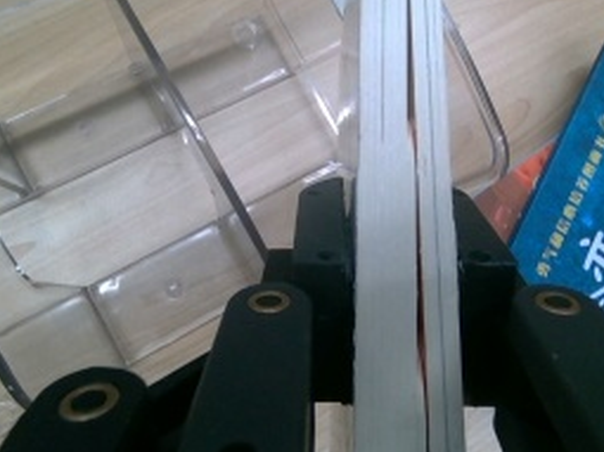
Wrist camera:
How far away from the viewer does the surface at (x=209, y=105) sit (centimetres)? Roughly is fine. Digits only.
29

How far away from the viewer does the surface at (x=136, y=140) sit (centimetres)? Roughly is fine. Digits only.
28

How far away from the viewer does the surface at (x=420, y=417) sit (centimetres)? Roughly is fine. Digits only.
8

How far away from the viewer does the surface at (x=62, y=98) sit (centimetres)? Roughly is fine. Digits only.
28

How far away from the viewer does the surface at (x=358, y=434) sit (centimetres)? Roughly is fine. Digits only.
7

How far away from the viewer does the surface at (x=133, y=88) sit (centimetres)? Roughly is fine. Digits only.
29

